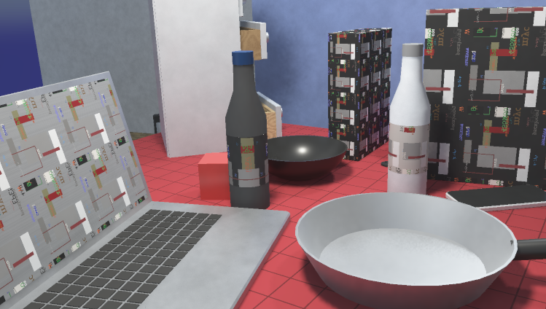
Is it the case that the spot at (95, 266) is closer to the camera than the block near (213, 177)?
Yes.

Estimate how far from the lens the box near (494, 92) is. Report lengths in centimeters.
78.9

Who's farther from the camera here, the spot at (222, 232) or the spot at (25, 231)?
spot at (222, 232)

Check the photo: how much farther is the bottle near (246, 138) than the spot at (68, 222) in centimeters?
11.4

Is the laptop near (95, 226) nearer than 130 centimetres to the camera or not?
Yes.

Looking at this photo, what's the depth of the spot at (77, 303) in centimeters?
51.5

